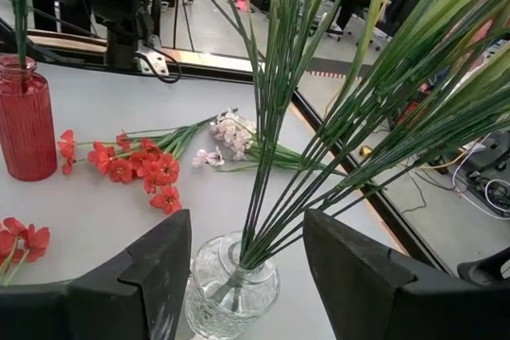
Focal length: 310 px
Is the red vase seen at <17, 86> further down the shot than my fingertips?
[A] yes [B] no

B

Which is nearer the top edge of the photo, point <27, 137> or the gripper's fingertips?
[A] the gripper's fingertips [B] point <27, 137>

B

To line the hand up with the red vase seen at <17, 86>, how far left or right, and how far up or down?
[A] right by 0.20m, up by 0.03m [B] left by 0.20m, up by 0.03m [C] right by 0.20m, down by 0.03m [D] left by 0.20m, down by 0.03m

B

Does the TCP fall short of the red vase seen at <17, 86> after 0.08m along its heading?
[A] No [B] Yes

B

